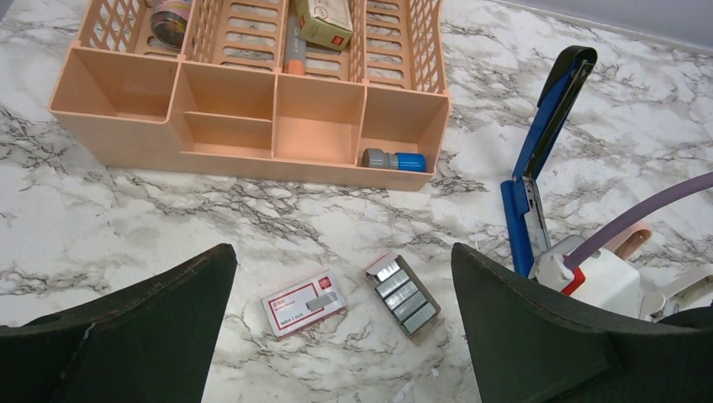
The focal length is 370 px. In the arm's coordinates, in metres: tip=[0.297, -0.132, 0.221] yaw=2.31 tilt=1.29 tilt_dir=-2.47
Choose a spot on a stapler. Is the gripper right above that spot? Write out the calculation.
Stapler: pixel (575, 62)
Going straight down, the gripper lands at: (304, 312)
Error right in the image ≈ 0.227 m
Error up in the image ≈ 0.210 m
Image right, in the arm's axes = (cos(yaw), sin(yaw)) = (cos(2.31), sin(2.31)) = (-0.674, 0.739)
Image up, in the arm's axes = (-sin(yaw), cos(yaw)) = (-0.739, -0.674)
Move = error right × image right + error up × image up = 0.227 × (-0.674, 0.739) + 0.210 × (-0.739, -0.674) = (-0.308, 0.026) m
Goal = tip + move = (0.297, -0.132) + (-0.308, 0.026) = (-0.011, -0.106) m
Length of the move = √((-0.308)² + 0.026²) = 0.309 m
Lined up (within 0.02 m)? 0.309 ≥ 0.02, so no
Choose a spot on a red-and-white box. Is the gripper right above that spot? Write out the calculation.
Red-and-white box: pixel (310, 301)
Going straight down, the gripper lands at: (304, 312)
Error right in the image ≈ 0.005 m
Error up in the image ≈ 0.010 m
Image right, in the arm's axes = (cos(yaw), sin(yaw)) = (cos(2.31), sin(2.31)) = (-0.674, 0.739)
Image up, in the arm's axes = (-sin(yaw), cos(yaw)) = (-0.739, -0.674)
Move = error right × image right + error up × image up = 0.005 × (-0.674, 0.739) + 0.010 × (-0.739, -0.674) = (-0.011, -0.003) m
Goal = tip + move = (0.297, -0.132) + (-0.011, -0.003) = (0.286, -0.135) m
Length of the move = √((-0.011)² + (-0.003)²) = 0.011 m
Lined up (within 0.02 m)? 0.011 < 0.02, so yes
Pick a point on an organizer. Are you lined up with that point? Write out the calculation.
Organizer: pixel (145, 122)
Going straight down, the gripper lands at: (304, 312)
Error right in the image ≈ -0.136 m
Error up in the image ≈ 0.132 m
Image right, in the arm's axes = (cos(yaw), sin(yaw)) = (cos(2.31), sin(2.31)) = (-0.674, 0.739)
Image up, in the arm's axes = (-sin(yaw), cos(yaw)) = (-0.739, -0.674)
Move = error right × image right + error up × image up = -0.136 × (-0.674, 0.739) + 0.132 × (-0.739, -0.674) = (-0.006, -0.189) m
Goal = tip + move = (0.297, -0.132) + (-0.006, -0.189) = (0.291, -0.321) m
Length of the move = √((-0.006)² + (-0.189)²) = 0.189 m
Lined up (within 0.02 m)? 0.189 ≥ 0.02, so no
